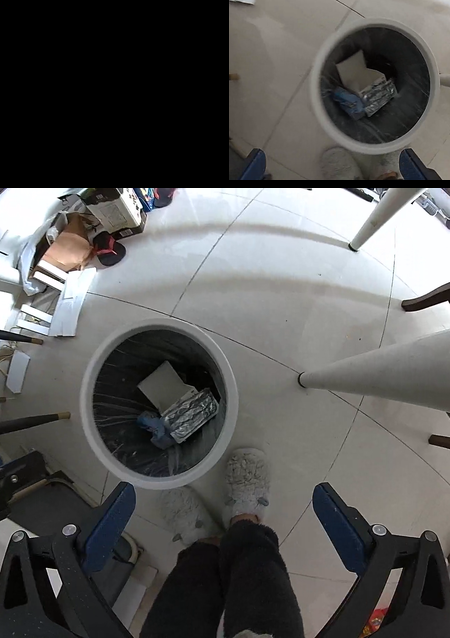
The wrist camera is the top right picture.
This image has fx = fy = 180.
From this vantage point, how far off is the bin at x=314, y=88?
30.7 centimetres

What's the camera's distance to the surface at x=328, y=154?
57.0 centimetres

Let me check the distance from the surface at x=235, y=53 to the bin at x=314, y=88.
41.4 centimetres

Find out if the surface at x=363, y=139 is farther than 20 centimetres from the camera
yes

